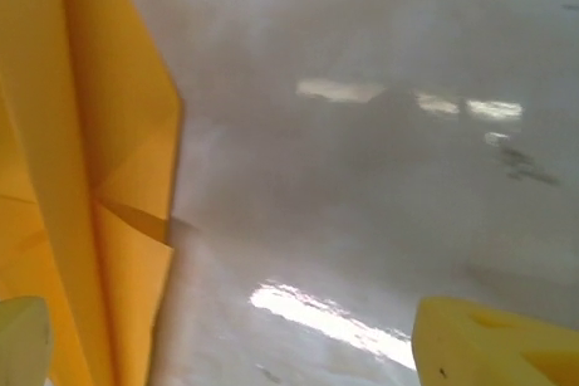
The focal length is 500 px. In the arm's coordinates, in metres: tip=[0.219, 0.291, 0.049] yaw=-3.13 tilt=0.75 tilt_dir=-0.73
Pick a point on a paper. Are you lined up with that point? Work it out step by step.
Paper: at (63, 122)
Spot straight below the gripper: (320, 274)
Gap right in the picture ≈ -0.079 m
Gap up in the picture ≈ 0.041 m
Picture right, in the arm's axes = (cos(yaw), sin(yaw)) = (cos(-3.13), sin(-3.13)) = (-1.000, -0.012)
Picture up, in the arm's axes = (-sin(yaw), cos(yaw)) = (0.012, -1.000)
Move = gap right * picture right + gap up * picture up = -0.079 * (-1.000, -0.012) + 0.041 * (0.012, -1.000) = (0.079, -0.040) m
Target = tip + move = (0.219, 0.291) + (0.079, -0.040) = (0.298, 0.251) m
Distance to move = sqrt(0.079^2 + (-0.040)^2) = 0.089 m
Lined up (within 0.02 m)? 0.089 >= 0.02, so no
